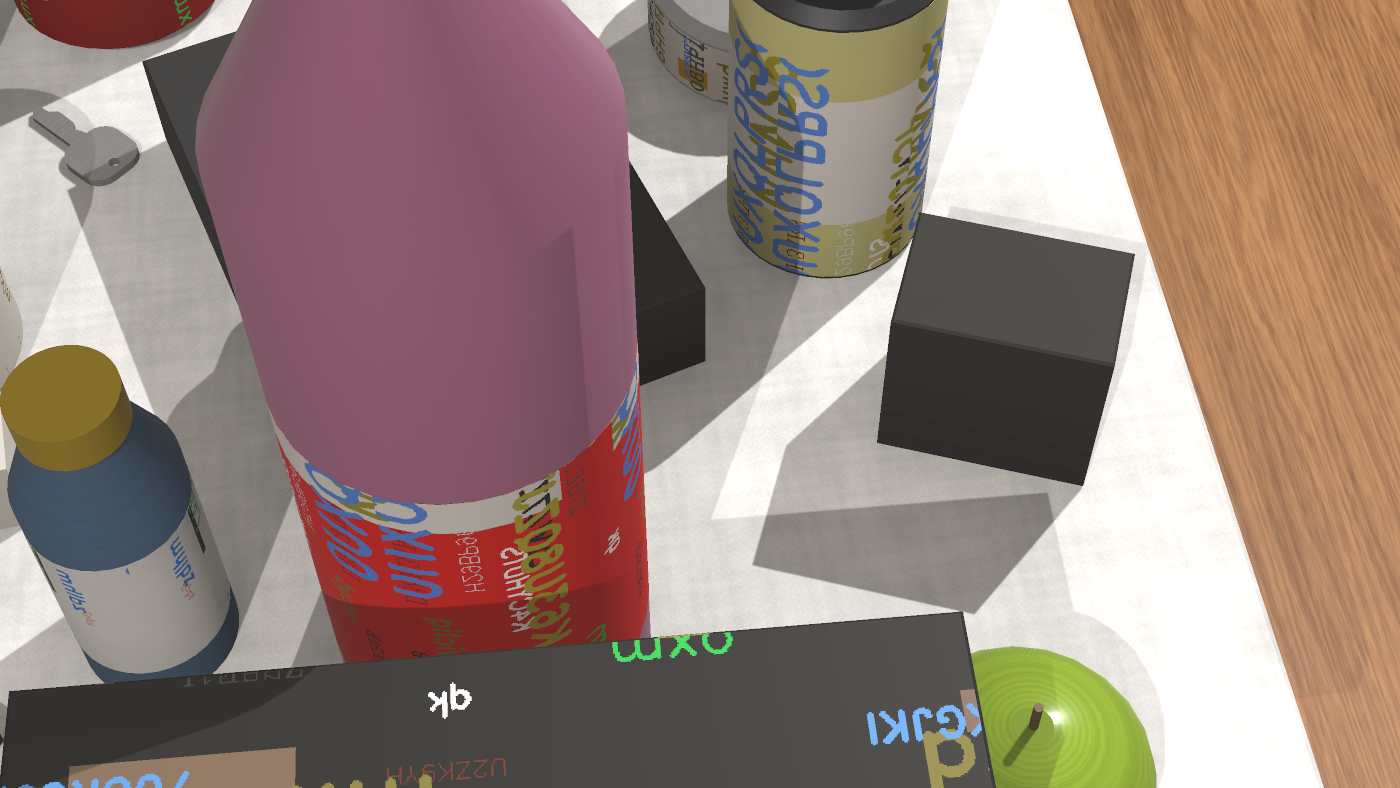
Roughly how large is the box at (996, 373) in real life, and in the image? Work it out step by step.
Physical size ≈ 7.4 cm
Opposite edges: (979, 463), (1024, 233)
Apparent size = √((1024 - 979)² + (463 - 233)²) = 234 px
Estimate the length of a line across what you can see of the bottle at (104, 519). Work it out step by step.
Physical size ≈ 4.4 cm
Opposite edges: (31, 547), (194, 486)
Apparent size = √((194 - 31)² + (547 - 486)²) = 174 px
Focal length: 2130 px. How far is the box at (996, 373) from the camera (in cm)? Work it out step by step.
Depth = focal length · physical size / apparent size = 2130 · 7.4 / 234 = 67.4 cm
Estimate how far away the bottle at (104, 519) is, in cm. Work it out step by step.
Depth = focal length · physical size / apparent size = 2130 · 4.4 / 174 = 53.9 cm
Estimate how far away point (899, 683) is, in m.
0.44
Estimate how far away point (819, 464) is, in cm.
66.5
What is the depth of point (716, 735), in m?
0.43
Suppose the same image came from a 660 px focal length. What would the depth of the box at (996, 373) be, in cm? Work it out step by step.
Depth = focal length · physical size / apparent size = 660 · 7.4 / 234 = 20.9 cm
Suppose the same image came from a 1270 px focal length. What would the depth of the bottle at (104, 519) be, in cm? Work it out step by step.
Depth = focal length · physical size / apparent size = 1270 · 4.4 / 174 = 32.1 cm
